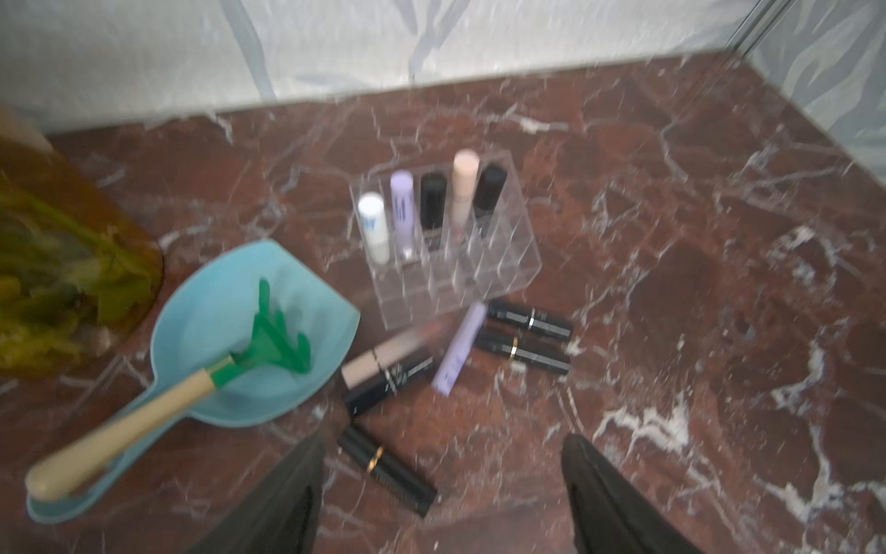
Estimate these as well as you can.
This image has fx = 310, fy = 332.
Centering the tool tip on the blue dustpan calls for a sideways translation of 20.4 centimeters left.
Measured along the approach axis, the fingertips are short of the blue dustpan by 15.9 centimeters.
Ignoring sideways offset, the organizer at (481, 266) is ahead of the fingertips along the approach axis by 21.4 centimeters.
